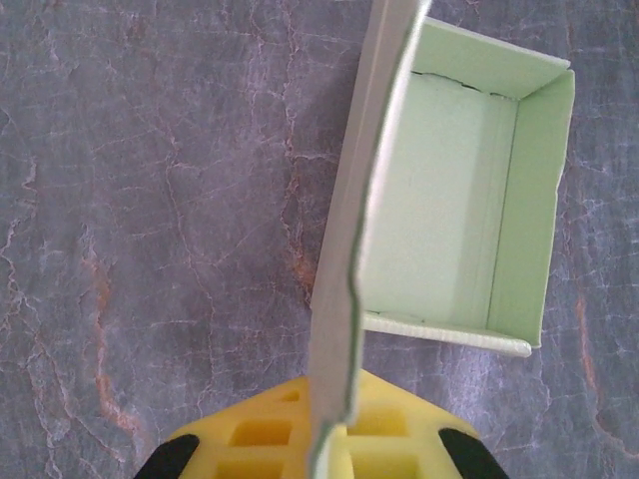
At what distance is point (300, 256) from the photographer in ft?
0.68

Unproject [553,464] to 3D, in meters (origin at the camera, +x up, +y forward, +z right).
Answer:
(-0.128, 0.222, 0.136)

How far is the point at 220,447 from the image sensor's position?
60mm

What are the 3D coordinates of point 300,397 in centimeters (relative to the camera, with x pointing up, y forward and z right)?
(-3.1, 7.8, -0.3)

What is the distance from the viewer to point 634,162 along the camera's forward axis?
0.813 feet

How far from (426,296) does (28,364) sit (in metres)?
0.20

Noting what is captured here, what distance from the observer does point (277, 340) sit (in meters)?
0.20

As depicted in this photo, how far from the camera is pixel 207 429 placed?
0.07 m

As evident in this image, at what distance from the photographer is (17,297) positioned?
18.5 centimetres

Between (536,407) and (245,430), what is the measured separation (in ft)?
0.71

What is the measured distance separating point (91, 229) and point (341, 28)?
0.571ft

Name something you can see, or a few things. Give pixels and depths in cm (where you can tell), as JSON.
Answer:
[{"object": "lid", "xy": [344, 289]}, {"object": "open tray", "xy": [440, 200], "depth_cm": 22.3}]

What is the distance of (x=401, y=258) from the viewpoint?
0.22 m

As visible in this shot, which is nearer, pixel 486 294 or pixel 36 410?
pixel 36 410

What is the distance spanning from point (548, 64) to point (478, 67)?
0.107ft

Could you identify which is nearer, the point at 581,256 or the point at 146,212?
the point at 146,212

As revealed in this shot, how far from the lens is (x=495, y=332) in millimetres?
205

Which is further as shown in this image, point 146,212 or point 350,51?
point 350,51
